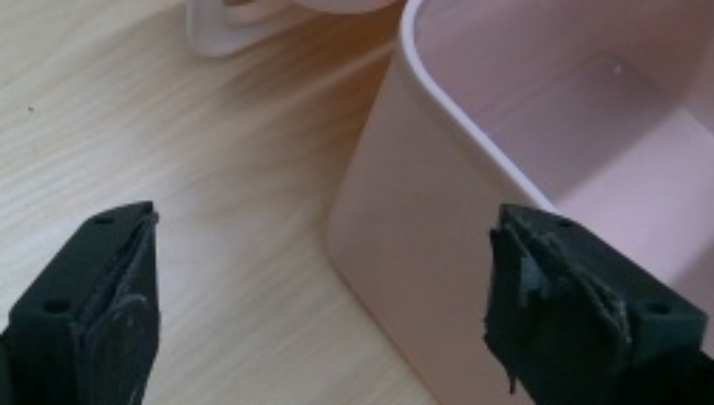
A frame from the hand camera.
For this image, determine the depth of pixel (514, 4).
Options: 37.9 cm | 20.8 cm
20.8 cm
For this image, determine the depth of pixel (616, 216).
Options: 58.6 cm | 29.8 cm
29.8 cm
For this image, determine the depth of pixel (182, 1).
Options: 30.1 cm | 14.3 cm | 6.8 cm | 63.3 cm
30.1 cm
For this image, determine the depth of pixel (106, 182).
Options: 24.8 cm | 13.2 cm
24.8 cm
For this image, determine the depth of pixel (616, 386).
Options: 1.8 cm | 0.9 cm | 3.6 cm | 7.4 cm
7.4 cm
